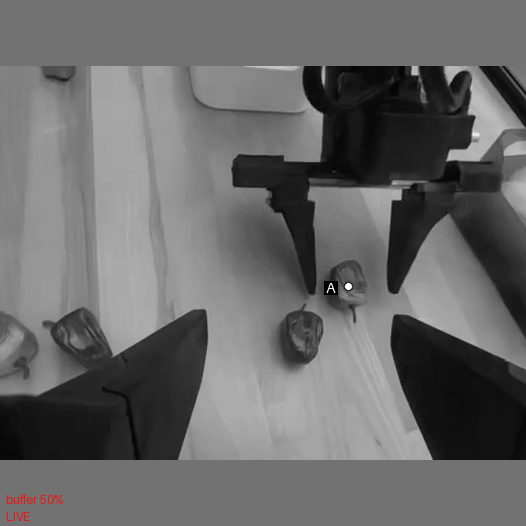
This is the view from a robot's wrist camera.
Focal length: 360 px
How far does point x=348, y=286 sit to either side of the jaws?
4.7 cm to the right
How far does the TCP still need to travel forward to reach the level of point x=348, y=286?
14.4 cm
